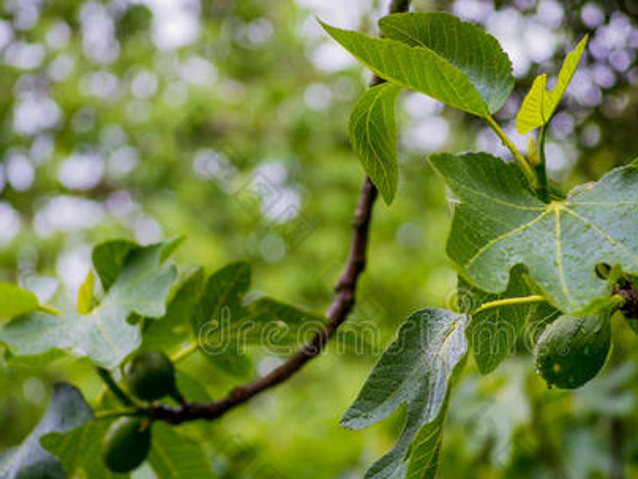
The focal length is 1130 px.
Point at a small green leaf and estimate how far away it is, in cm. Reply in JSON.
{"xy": [564, 230], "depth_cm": 44.3}
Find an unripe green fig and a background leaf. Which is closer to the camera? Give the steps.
Unripe green fig: at (574, 350), depth ≈ 45.6 cm
Background leaf: at (105, 318), depth ≈ 57.4 cm
Comparison: 45.6 < 57.4
Closer: unripe green fig
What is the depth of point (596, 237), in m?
0.435
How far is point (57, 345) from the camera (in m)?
0.555
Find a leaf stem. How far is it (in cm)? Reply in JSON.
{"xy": [509, 302], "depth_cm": 47.0}
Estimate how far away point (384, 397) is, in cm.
46.6
